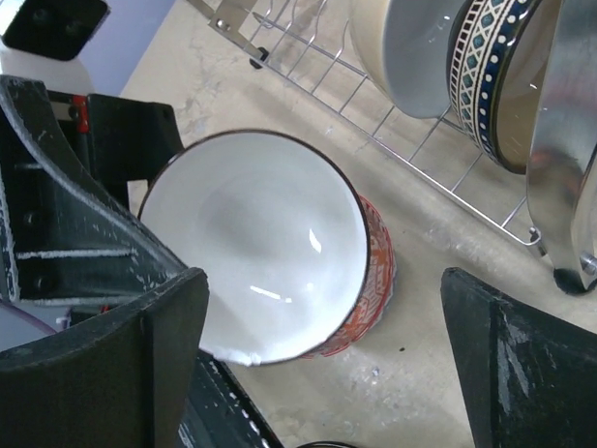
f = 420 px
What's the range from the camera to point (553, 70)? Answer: 10 cm
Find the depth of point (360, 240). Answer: 20 cm
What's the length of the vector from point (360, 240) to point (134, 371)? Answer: 12 cm
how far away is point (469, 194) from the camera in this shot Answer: 29 cm
